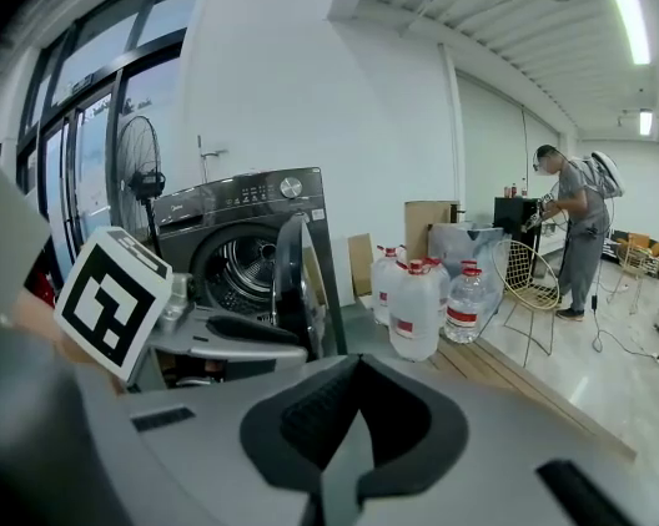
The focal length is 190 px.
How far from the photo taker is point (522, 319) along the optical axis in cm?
114.2

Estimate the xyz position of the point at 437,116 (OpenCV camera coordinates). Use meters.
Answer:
(0.952, -1.382, 1.305)

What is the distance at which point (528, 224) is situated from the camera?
1.317 metres

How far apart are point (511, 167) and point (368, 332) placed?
115.72 inches

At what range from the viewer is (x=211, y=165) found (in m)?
1.167

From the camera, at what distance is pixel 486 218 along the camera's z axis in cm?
183.6

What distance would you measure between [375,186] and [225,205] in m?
1.167

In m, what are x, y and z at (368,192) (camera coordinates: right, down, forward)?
(0.300, -0.560, 1.410)

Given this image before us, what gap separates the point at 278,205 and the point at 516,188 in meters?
2.420

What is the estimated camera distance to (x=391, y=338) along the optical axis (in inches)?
39.18

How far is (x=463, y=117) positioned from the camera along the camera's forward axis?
1459 mm

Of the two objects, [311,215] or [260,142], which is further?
[260,142]

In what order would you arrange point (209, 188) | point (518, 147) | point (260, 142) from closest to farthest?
1. point (209, 188)
2. point (260, 142)
3. point (518, 147)

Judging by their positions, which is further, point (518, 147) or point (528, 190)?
point (518, 147)

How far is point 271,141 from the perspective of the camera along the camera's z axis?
1.195 meters

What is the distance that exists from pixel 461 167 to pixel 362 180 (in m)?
1.053

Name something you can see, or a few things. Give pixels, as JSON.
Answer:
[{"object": "person", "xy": [571, 229]}, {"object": "machine", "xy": [237, 256]}]

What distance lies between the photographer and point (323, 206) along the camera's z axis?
0.632m
